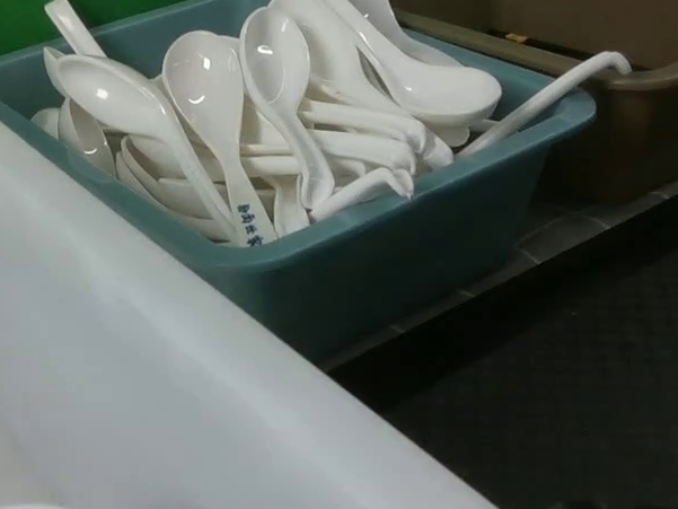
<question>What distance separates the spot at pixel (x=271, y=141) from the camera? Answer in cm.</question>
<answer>Around 50.8 centimetres.</answer>
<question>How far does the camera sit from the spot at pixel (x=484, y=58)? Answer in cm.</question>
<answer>Around 56.3 centimetres.</answer>
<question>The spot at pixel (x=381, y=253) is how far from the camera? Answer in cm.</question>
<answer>Around 45.4 centimetres.</answer>
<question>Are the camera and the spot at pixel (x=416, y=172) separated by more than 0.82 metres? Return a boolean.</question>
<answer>False</answer>
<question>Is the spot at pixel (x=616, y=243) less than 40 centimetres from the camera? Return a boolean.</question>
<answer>False</answer>
